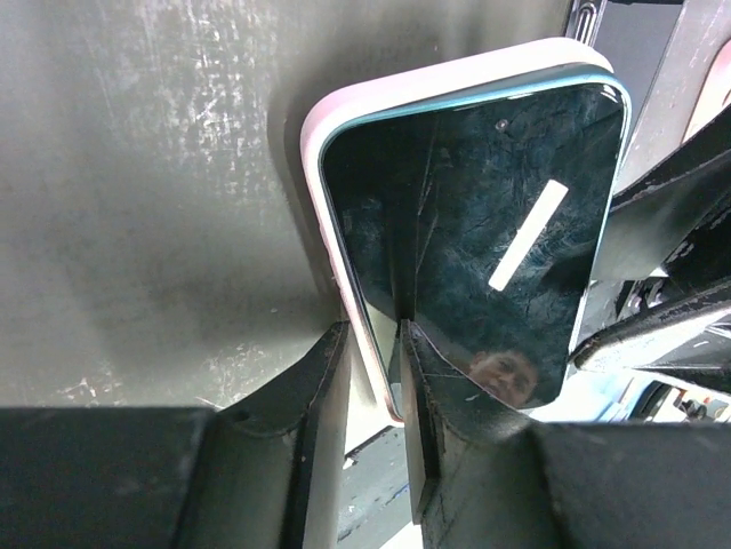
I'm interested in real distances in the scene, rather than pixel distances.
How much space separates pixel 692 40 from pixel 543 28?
6.20 inches

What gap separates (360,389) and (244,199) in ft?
0.34

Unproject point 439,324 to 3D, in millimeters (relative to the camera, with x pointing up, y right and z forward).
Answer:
(-16, 22, 148)

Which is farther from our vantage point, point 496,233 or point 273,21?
point 496,233

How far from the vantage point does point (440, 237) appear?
125 mm

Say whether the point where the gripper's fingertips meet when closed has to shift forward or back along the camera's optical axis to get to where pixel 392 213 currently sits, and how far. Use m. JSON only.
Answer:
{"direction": "back", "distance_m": 0.033}

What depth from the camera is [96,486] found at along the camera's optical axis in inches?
1.23

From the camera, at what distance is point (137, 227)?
9.0 centimetres

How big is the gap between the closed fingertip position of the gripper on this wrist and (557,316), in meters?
0.06

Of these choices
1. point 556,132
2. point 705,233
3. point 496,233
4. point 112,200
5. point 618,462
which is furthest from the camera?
point 705,233

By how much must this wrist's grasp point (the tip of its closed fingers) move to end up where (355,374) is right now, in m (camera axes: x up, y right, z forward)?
(-0.019, -0.007, 0.025)

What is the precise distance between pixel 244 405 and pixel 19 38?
0.07 meters

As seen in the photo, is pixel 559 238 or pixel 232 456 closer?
pixel 232 456

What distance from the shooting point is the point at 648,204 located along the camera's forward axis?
0.15 meters

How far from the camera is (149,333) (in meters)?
0.10

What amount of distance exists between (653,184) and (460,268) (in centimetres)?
7.2

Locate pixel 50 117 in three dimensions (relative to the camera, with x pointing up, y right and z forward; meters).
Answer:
(0.026, -0.053, 0.072)

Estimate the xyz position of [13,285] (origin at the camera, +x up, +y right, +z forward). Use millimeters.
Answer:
(-2, -65, 80)

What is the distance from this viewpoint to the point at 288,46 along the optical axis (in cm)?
9.3

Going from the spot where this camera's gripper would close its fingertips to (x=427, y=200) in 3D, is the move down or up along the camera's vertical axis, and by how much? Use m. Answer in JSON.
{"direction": "up", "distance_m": 0.039}

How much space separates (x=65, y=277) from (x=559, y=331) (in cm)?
14.7

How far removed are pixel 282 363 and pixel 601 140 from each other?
11.0 centimetres

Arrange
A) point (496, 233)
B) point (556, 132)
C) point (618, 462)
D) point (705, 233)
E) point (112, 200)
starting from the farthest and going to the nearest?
point (705, 233), point (496, 233), point (556, 132), point (112, 200), point (618, 462)

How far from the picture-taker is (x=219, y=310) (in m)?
0.12

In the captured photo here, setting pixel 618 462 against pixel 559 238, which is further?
pixel 559 238

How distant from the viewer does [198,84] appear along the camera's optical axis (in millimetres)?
85

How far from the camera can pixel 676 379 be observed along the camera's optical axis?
0.14m
